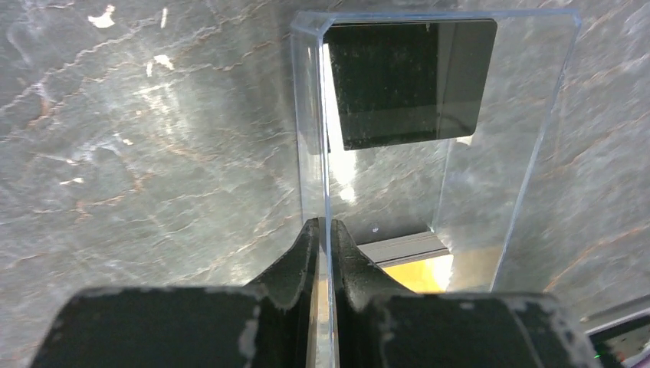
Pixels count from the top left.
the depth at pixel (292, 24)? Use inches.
5.8 in
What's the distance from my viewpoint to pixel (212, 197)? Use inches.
7.1 in
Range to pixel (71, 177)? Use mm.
157 mm
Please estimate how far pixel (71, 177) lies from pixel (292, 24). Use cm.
12.7 cm
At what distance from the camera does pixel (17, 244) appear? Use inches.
6.5 in
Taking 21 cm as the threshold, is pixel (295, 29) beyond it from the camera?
No
